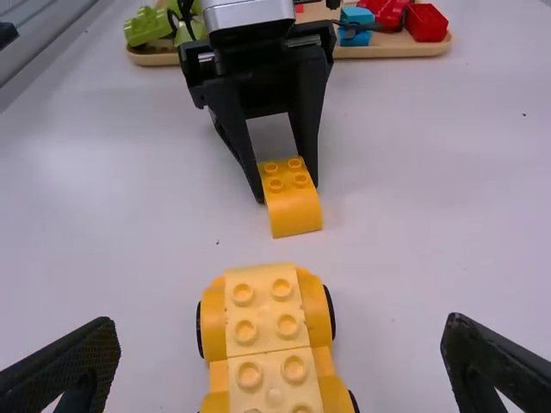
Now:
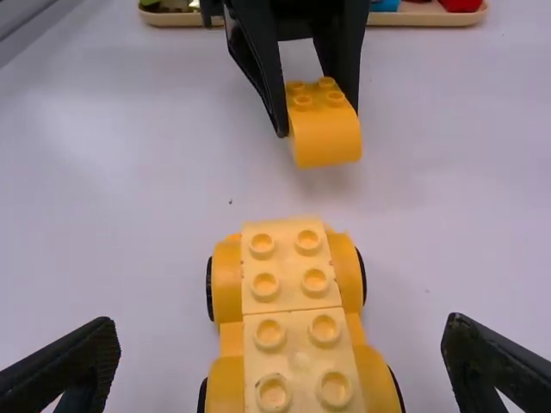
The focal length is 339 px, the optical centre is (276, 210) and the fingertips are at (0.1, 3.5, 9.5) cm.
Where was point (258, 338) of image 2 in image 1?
[240, 378]
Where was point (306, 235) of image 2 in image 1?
[280, 283]
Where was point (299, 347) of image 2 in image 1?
[273, 384]
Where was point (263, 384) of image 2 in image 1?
out of view
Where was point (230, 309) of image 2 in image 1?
[217, 348]
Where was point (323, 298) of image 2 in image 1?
[294, 339]
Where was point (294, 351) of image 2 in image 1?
[269, 388]
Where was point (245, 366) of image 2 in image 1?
[230, 403]
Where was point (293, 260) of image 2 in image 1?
[268, 306]
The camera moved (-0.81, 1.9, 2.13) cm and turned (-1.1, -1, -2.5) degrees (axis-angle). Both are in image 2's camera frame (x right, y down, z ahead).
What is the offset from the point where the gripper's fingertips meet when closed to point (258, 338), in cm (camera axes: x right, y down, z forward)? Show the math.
Match in image 1: (240, 378)
Lens distortion: small
Corrected for the turn = (240, 378) rotated by (1.1, 1, 2.5) degrees = (239, 368)
Shift in y = 368 − 338 = 30 px
Pixels from centre = 368 − 210 = 158 px
Depth = (focal length × move down − pixels from centre × move ahead) ÷ shift = (339 × 1.9 − 158 × 2.13) ÷ 30 = (644.1 − 336.54) ÷ 30 = 307.56 ÷ 30 = 10.3 cm
Right of the camera = (x − centre x) × depth ÷ focal length = (258 − 276) × 10.3 ÷ 339 = -0.5 cm
Down from the camera = (y − centre y) × depth ÷ focal length = (338 − 210) × 10.3 ÷ 339 = 3.9 cm
From the fingertips = (right, down, depth) − fingertips = (-0.5, 3.9, 10.3) − (0.1, 3.5, 9.5) = (-0.6, 0.4, 0.8) cm
Is that point where the fingertips would close? yes
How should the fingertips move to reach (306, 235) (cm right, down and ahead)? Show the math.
Match in image 1: (280, 283)
Lens distortion: small
Corrected for the turn = (280, 283) rotated by (1.1, 1, 2.5) degrees = (283, 276)
Shift in y = 276 − 235 = 41 px
Pixels from centre = 276 − 210 = 66 px
Depth = (focal length × move down − pixels from centre × move ahead) ÷ shift = (339 × 1.9 − 66 × 2.13) ÷ 41 = (644.1 − 140.58) ÷ 41 = 503.52 ÷ 41 = 12.3 cm
Right of the camera = (x − centre x) × depth ÷ focal length = (306 − 276) × 12.3 ÷ 339 = 1.1 cm
Down from the camera = (y − centre y) × depth ÷ focal length = (235 − 210) × 12.3 ÷ 339 = 0.9 cm
From the fingertips = (right, down, depth) − fingertips = (1.1, 0.9, 12.3) − (0.1, 3.5, 9.5) = (1.0, -2.6, 2.8) cm
Is that point where the fingertips would close? no
